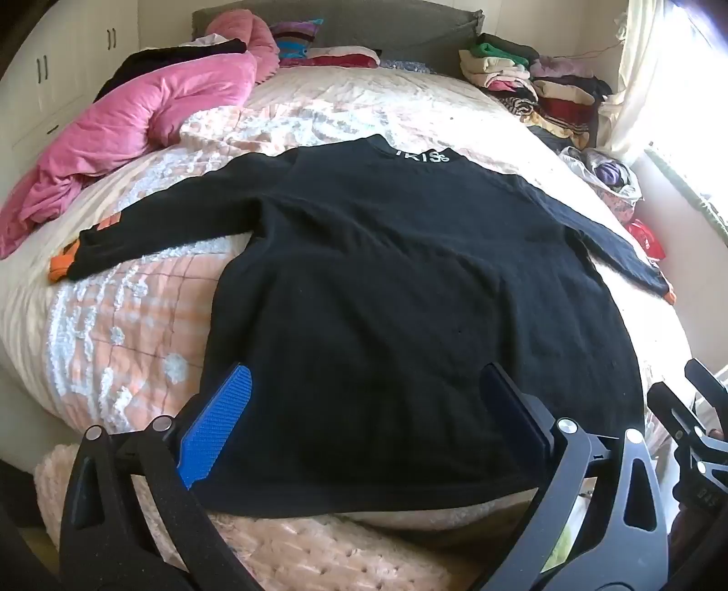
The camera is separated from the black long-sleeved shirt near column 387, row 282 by 224 mm.
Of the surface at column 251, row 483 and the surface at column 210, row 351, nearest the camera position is the surface at column 251, row 483.
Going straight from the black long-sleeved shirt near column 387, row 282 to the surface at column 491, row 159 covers 414 mm.
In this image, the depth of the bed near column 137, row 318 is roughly 189 mm.
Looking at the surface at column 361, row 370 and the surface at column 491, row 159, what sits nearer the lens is the surface at column 361, row 370.
